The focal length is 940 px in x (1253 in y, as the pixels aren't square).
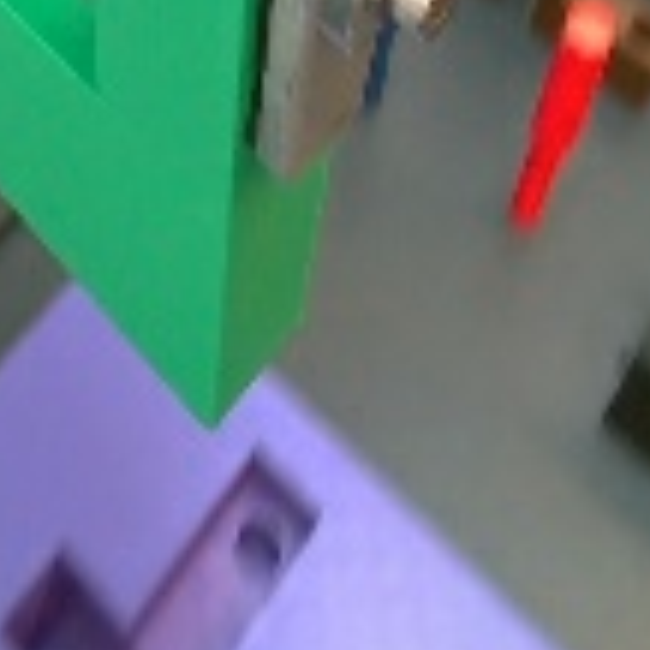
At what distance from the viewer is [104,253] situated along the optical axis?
19.8 centimetres

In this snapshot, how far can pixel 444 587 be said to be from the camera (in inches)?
14.46

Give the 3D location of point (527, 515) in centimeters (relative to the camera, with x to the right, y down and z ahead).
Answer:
(8.8, 6.3, 44.6)

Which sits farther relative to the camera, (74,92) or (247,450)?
(247,450)

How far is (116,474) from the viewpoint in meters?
0.366

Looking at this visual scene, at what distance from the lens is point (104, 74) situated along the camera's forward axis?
0.160 metres

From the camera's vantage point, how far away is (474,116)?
54.8cm

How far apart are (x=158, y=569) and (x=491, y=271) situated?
0.228m

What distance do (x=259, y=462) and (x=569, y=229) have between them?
0.220 m

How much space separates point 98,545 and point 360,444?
141 mm

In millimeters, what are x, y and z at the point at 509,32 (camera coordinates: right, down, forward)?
(109, -133, 581)

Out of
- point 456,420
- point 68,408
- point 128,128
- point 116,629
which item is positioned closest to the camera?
point 128,128

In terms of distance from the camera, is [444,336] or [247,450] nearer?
[247,450]

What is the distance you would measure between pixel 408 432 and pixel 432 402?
0.058 feet

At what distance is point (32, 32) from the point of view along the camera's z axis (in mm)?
172

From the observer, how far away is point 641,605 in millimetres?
436

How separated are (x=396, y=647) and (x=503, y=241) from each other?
0.683 feet

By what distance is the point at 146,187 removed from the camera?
0.172 meters

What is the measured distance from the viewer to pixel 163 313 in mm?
193

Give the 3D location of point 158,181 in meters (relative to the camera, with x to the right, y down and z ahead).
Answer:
(-0.030, -0.019, 0.167)

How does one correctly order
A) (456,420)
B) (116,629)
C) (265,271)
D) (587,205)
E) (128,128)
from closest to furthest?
1. (128,128)
2. (265,271)
3. (116,629)
4. (456,420)
5. (587,205)

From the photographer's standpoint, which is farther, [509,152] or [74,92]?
[509,152]

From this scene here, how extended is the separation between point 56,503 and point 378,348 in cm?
17.8
